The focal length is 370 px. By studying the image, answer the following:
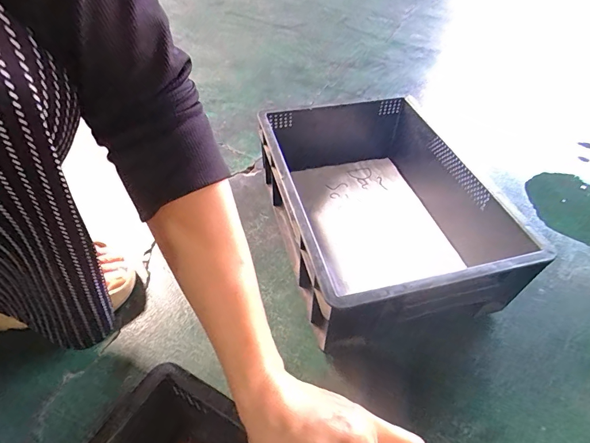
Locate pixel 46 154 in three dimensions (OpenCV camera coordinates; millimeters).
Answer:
(-133, -36, 196)

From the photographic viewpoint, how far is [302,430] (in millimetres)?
226

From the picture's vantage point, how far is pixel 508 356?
0.423 m

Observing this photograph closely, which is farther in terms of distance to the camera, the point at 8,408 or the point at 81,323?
the point at 8,408

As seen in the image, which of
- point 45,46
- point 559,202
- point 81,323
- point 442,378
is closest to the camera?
point 45,46

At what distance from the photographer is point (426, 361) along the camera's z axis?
1.350 feet

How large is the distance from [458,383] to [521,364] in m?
0.086

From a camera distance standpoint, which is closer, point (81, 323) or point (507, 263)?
point (81, 323)

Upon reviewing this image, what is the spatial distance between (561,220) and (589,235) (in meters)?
0.044

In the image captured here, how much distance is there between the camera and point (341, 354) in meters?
0.411

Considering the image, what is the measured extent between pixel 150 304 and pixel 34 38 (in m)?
0.350

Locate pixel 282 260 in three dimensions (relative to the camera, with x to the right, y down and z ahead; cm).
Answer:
(-1.8, 5.4, 51.0)

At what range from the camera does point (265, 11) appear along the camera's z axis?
123.2 centimetres

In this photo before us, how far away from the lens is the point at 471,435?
0.367 metres

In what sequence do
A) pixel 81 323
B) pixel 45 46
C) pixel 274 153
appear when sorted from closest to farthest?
pixel 45 46 → pixel 81 323 → pixel 274 153

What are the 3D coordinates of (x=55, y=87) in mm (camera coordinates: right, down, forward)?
(-125, -70, 192)

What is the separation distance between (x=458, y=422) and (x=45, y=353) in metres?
0.451

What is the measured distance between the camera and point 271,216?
55.6 cm

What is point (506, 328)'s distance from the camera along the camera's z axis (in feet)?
1.466

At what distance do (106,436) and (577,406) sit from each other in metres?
0.454

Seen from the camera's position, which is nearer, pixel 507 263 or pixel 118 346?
pixel 507 263

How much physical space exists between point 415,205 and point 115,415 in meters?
0.479

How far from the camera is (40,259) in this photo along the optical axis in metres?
0.261
